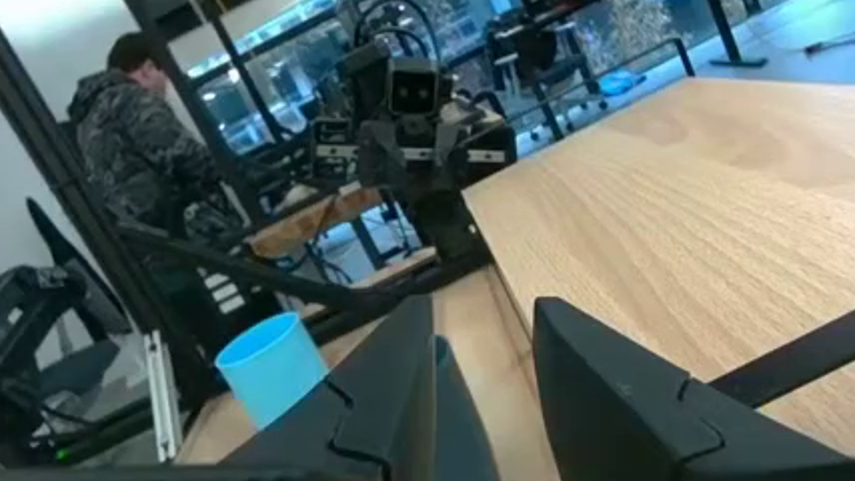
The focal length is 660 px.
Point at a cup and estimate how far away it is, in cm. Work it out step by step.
Pixel: (269, 363)
Edges: (235, 392), (312, 341)
Size in pixels = sqrt((312 - 235)**2 + (392 - 341)**2) = 92 px
True size ~ 7.9 cm
Distance from the camera = focal length * true size / size in pixels = 660 * 7.9 / 92 = 56.7 cm
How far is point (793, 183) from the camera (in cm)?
25.2
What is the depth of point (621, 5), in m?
4.507
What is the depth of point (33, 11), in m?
4.046
